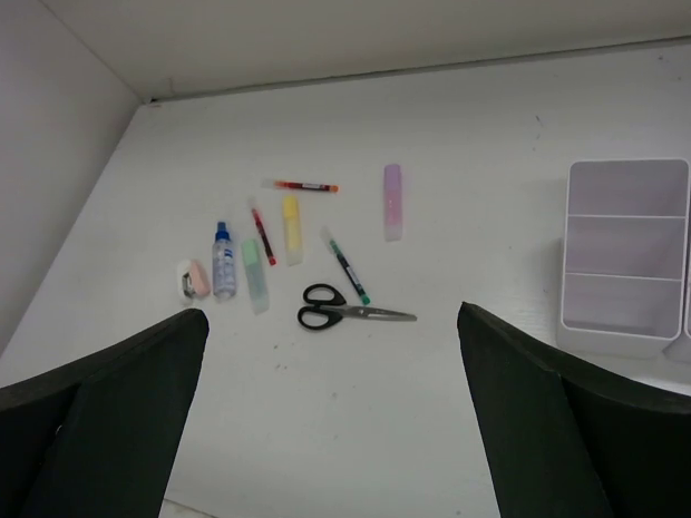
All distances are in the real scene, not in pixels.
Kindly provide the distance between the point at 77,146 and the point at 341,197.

The real-world distance between the point at 77,146 and the point at 341,197 is approximately 61.3 cm.

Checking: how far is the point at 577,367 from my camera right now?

From the viewpoint of this photo, the point at 577,367 is 9.0 cm away.

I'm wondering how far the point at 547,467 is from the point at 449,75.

The real-world distance between the point at 449,75 and the point at 547,467 is approximately 72.0 cm.

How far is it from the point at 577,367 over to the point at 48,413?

Straight-line distance, the point at 577,367 to the point at 48,413: 9.8 cm.

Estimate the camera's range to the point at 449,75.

The distance from the camera to the point at 449,75 is 70.7 cm.

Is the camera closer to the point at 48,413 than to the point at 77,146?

yes

